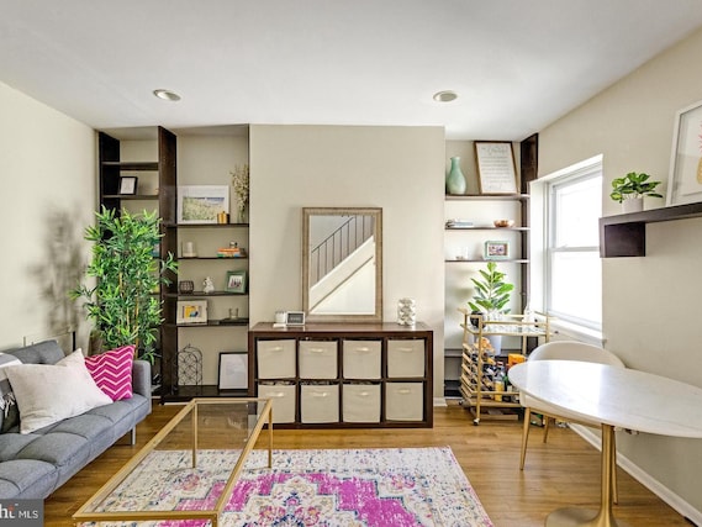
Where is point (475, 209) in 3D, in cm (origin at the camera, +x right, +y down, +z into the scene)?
(120, -52, 413)

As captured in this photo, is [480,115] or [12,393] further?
[480,115]

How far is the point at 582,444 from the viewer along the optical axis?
10.0 ft

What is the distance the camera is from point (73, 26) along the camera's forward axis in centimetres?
208

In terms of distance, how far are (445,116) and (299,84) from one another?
4.15 ft

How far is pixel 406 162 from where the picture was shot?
148 inches

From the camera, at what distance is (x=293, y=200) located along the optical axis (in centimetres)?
373

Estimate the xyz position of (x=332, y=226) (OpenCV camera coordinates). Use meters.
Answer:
(-0.16, -0.32, 3.71)

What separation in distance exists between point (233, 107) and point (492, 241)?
101 inches

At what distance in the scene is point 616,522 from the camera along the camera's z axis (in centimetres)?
204

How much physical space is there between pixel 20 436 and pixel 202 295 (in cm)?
167

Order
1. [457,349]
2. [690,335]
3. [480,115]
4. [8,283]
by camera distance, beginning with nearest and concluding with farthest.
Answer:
1. [690,335]
2. [8,283]
3. [480,115]
4. [457,349]

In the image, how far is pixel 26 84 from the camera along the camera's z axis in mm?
2791

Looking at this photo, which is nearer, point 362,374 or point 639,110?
point 639,110

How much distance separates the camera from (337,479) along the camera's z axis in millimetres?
2569

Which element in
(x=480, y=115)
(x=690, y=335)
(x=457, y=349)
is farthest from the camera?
(x=457, y=349)

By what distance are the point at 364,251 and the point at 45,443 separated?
2.50 metres

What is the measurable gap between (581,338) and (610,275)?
580 mm

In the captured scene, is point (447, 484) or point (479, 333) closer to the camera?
point (447, 484)

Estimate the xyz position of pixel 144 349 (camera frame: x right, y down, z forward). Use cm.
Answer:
(-182, 76, 379)

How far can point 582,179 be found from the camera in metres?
3.40

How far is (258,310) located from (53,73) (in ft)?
7.16

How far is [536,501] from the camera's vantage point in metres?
2.35
